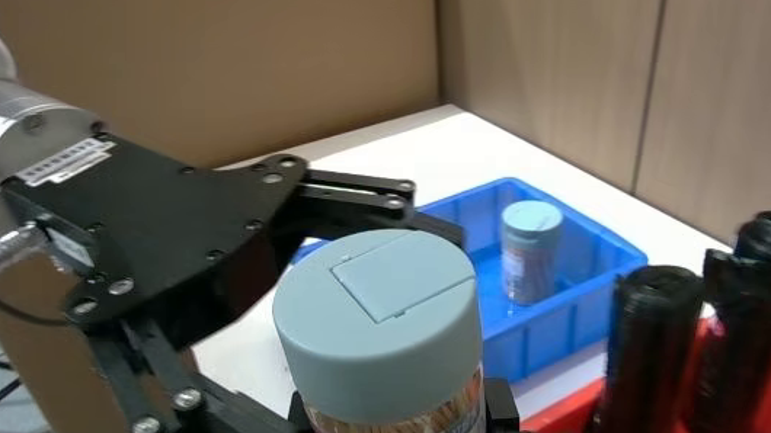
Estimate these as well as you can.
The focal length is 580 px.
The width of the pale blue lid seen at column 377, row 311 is 43mm.
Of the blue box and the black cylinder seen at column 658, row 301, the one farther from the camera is the blue box.
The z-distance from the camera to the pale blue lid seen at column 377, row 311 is 123mm.
